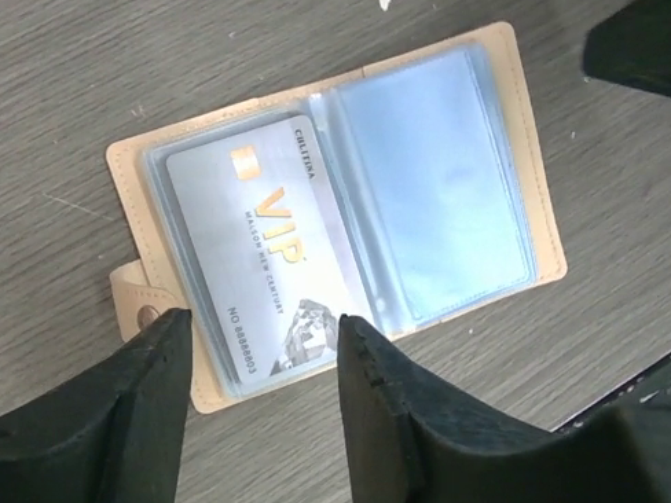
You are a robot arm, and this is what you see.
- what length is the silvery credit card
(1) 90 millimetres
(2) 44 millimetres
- (1) 90 millimetres
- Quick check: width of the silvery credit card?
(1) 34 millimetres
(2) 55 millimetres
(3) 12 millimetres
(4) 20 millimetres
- (2) 55 millimetres
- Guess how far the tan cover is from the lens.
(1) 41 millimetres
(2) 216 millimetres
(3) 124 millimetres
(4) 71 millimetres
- (2) 216 millimetres
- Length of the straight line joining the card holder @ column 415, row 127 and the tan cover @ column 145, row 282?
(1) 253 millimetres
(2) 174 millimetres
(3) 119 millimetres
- (3) 119 millimetres
